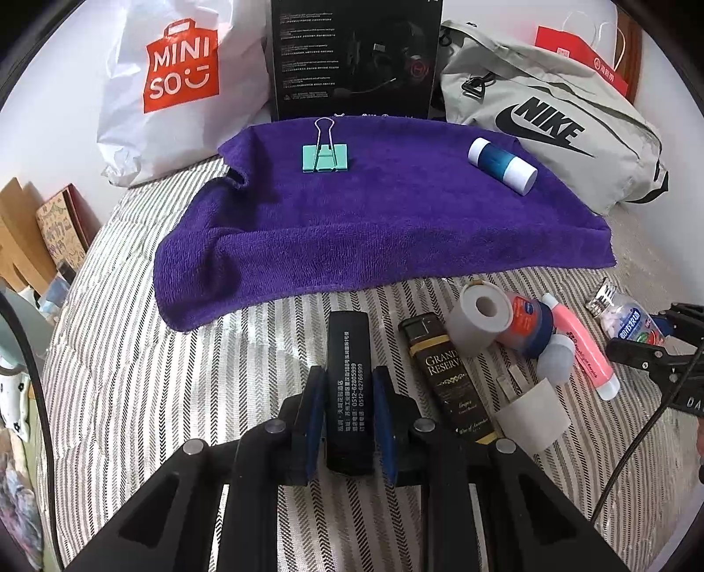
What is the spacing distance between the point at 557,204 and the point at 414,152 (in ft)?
0.56

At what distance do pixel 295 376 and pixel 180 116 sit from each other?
28.5cm

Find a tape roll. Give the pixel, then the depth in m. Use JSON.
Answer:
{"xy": [480, 317], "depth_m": 0.114}

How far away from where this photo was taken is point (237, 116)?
9.29 inches

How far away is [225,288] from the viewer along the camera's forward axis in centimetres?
13.7

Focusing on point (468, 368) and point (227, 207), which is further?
point (227, 207)

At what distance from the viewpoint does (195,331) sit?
0.457ft

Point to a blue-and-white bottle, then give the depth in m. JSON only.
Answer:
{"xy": [502, 165], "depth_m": 0.218}

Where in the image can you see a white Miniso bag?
(176, 88)

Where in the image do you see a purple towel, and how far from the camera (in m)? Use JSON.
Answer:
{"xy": [374, 229], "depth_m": 0.132}

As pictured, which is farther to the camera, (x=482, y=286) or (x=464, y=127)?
(x=464, y=127)

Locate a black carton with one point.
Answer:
(352, 57)

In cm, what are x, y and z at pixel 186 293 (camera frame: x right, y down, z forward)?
(-8.3, -0.6, 12.1)

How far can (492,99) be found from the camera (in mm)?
243

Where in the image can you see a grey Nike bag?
(550, 132)

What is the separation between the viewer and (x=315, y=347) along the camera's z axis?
0.14 metres

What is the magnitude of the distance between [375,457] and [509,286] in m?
0.14

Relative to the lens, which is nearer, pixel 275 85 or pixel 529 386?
pixel 529 386

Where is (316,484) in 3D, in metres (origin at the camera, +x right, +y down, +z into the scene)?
(-0.014, 0.077, 0.098)

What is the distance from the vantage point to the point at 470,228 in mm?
138

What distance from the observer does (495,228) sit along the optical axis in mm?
139

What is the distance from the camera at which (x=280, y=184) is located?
21.2 centimetres

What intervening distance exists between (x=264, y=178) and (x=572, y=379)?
0.28 m
